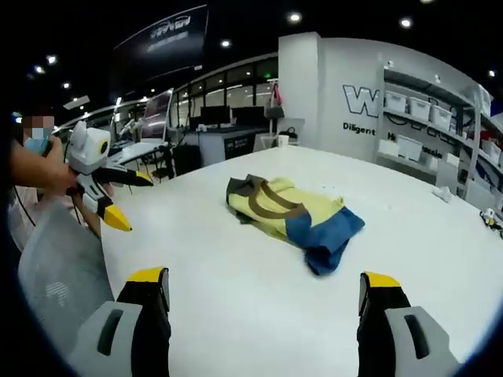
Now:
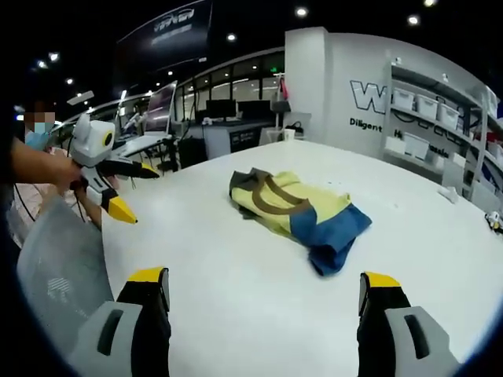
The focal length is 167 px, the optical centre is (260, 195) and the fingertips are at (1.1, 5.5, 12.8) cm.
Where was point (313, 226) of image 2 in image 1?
[308, 229]
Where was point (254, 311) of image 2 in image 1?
[253, 311]
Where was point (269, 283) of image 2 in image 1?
[267, 285]
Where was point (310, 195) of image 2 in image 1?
[304, 199]
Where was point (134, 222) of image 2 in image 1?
[129, 230]
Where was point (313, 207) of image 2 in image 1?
[307, 211]
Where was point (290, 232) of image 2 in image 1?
[286, 235]
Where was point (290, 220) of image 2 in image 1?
[286, 224]
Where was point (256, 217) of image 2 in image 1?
[253, 222]
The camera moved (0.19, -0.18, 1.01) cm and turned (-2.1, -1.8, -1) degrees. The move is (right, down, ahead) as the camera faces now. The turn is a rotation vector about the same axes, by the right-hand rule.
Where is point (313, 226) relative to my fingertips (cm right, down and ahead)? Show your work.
In image 1: (308, 229)
Lens distortion: small
Corrected for the turn = (308, 229) rotated by (2.1, 1.8, 1) degrees = (313, 224)
Parallax in y = 224 − 226 = -2 px, too small to triangulate
Depth by eye ≈ 26.8 cm
Right of the camera ≈ 9.0 cm
Down from the camera ≈ 5.2 cm
Offset = (right, down, depth) − fingertips = (9.0, 5.2, 26.8) − (1.1, 5.5, 12.8) = (7.9, -0.3, 14.0) cm
Between the fingers? no
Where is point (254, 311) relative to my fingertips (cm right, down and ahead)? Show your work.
In image 1: (253, 311)
Lens distortion: too large to triangulate
Depth by eye ≈ 16.9 cm
Right of the camera ≈ -0.8 cm
Down from the camera ≈ 14.2 cm
Offset = (right, down, depth) − fingertips = (-0.8, 14.2, 16.9) − (1.1, 5.5, 12.8) = (-1.9, 8.7, 4.1) cm
Between the fingers? no
